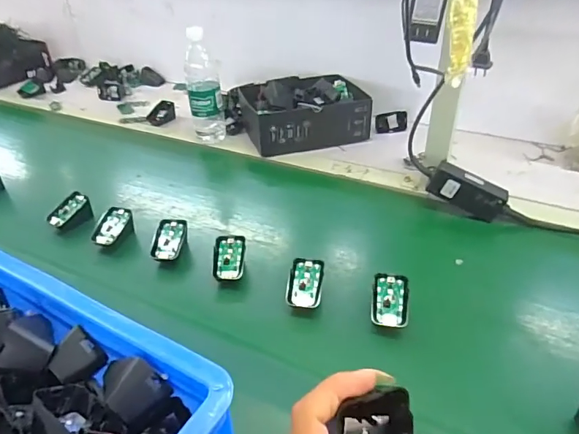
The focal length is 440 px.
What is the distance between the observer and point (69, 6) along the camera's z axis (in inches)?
53.24

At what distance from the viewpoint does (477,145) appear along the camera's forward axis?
0.90 meters

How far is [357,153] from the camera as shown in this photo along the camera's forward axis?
89.1 cm

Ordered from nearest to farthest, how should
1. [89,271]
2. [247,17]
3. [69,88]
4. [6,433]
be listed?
[6,433], [89,271], [247,17], [69,88]

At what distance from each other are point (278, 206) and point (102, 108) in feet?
1.78

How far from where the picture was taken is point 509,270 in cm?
78.8

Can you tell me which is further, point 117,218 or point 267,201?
point 267,201

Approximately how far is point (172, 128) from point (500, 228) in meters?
0.74

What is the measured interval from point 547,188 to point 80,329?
0.75 metres

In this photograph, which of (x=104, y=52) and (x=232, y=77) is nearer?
(x=232, y=77)

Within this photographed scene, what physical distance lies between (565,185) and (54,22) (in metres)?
1.50

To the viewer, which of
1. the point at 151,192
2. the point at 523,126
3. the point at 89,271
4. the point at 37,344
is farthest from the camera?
the point at 523,126

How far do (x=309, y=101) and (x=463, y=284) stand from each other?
1.575 feet

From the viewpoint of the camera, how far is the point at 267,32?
1128mm

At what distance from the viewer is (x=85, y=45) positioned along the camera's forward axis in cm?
141.8

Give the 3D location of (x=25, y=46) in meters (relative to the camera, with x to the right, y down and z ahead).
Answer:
(-0.808, -0.522, 1.347)

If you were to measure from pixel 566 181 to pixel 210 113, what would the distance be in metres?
0.69

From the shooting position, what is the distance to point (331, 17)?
3.431 feet

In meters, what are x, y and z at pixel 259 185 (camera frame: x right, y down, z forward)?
(-0.069, -0.072, 0.998)

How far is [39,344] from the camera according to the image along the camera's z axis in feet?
1.23

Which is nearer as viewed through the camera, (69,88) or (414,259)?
(414,259)

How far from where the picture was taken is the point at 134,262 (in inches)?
26.47

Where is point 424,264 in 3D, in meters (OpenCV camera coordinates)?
(0.254, 0.090, 0.829)
